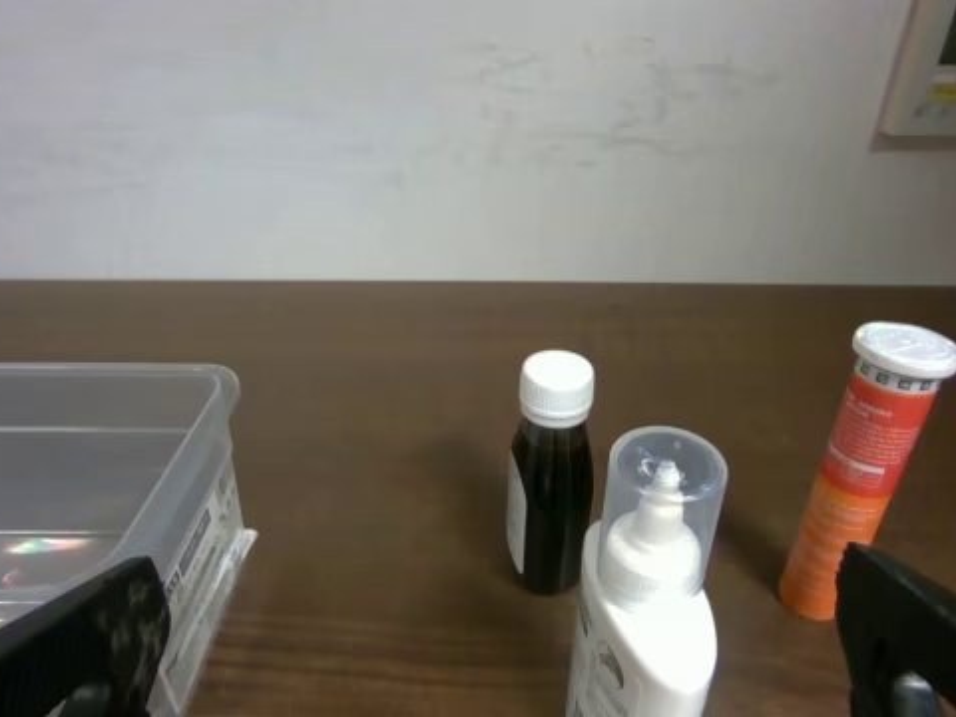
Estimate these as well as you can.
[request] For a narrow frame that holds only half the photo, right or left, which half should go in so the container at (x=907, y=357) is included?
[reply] right
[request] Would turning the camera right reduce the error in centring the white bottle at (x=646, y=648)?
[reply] yes
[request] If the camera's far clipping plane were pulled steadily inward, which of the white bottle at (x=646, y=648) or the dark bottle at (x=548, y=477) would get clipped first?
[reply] the dark bottle
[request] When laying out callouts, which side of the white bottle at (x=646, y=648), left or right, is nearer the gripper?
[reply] left
